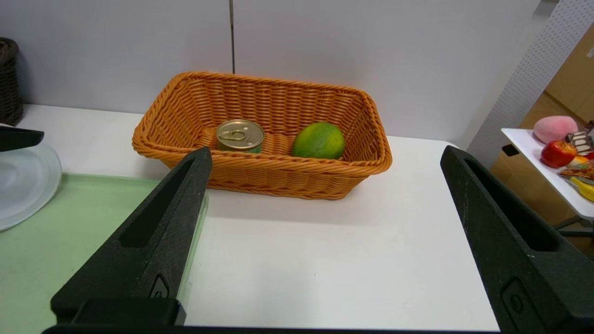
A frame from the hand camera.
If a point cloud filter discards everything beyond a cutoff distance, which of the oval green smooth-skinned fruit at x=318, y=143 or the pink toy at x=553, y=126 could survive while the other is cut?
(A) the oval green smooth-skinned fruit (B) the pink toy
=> (A) the oval green smooth-skinned fruit
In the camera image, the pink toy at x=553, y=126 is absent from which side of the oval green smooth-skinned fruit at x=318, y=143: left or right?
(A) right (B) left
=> (B) left
